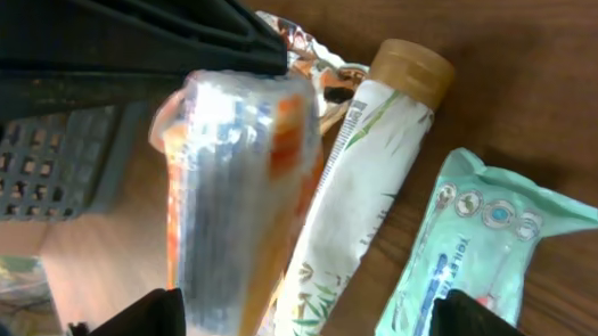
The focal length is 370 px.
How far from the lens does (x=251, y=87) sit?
0.09 metres

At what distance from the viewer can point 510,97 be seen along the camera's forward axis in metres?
0.21

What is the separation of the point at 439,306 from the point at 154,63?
0.304ft

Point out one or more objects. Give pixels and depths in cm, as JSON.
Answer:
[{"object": "packet", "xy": [239, 199], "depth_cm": 8.8}]

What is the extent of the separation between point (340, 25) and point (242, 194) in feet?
0.88

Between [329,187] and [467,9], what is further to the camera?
[467,9]

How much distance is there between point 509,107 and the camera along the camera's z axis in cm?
20.7

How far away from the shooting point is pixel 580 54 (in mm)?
189

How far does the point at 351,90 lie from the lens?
0.26 meters

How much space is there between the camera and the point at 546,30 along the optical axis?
0.20 m

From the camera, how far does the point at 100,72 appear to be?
90mm

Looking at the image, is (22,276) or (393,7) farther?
(22,276)

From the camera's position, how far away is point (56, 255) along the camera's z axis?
0.71 metres

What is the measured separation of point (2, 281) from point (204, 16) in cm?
267.2

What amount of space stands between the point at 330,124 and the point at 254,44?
0.538ft

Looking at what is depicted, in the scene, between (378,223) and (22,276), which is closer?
(378,223)

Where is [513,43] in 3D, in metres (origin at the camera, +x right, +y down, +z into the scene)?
(0.125, -0.072, 0.214)

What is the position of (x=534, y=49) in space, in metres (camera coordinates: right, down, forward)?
(0.132, -0.066, 0.205)
